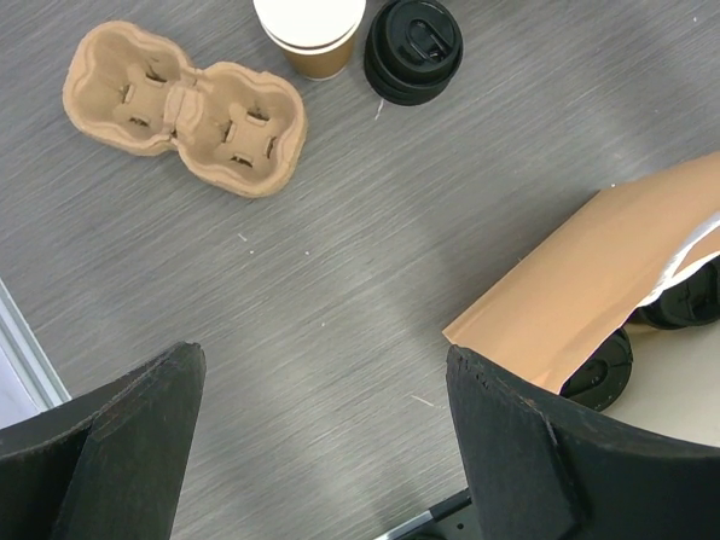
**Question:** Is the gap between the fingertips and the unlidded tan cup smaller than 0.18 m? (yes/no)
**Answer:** No.

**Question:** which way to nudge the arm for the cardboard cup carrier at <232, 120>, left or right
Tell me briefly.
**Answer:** Looks like left.

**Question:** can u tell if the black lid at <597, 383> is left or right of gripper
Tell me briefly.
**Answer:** Right!

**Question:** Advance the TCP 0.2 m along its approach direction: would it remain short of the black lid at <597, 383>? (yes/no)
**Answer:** No.

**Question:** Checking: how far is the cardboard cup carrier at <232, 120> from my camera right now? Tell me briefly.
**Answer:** Approximately 0.450 m.

